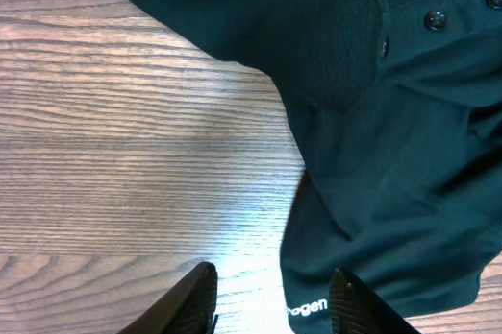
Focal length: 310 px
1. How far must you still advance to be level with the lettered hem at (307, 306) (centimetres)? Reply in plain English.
Ignoring sideways offset, the lettered hem at (307, 306) is ahead of the fingertips along the approach axis by 9.6 cm.
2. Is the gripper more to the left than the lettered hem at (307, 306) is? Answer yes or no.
yes
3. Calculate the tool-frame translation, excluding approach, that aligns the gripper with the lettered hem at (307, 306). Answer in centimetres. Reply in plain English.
In the gripper's frame, pointing the fingers straight at the lettered hem at (307, 306) calls for a shift of 2.5 cm right and 12.7 cm down.
